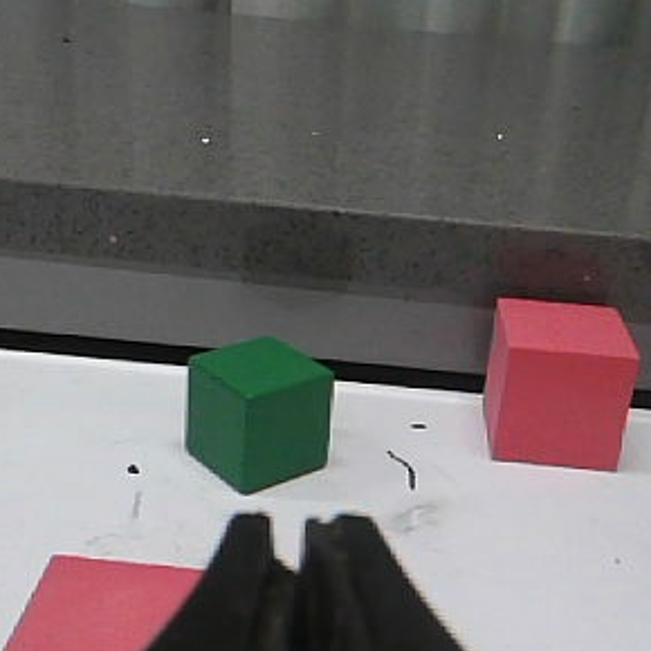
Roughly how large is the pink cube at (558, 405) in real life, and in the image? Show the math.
True size ≈ 7.9 cm
Opposite edges: (553, 462), (569, 304)
Apparent size = sqrt((569 - 553)^2 + (462 - 304)^2) = 159 px
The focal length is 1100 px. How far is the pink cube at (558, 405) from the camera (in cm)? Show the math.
Depth = focal length * true size / apparent size = 1100 * 7.9 / 159 = 54.7 cm
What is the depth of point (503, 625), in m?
0.409
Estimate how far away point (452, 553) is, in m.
0.450
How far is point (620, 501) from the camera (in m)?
0.495
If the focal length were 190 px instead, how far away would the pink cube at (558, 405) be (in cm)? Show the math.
Depth = focal length * true size / apparent size = 190 * 7.9 / 159 = 9.4 cm
